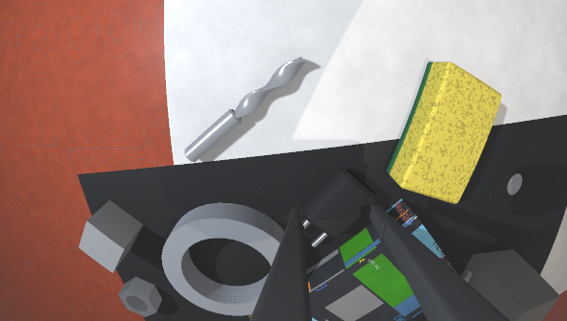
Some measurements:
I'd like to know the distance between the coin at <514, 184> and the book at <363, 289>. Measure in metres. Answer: 0.190
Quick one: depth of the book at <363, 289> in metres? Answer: 0.210
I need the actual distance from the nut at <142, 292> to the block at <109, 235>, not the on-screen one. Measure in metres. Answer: 0.086
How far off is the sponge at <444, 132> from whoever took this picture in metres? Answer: 0.163
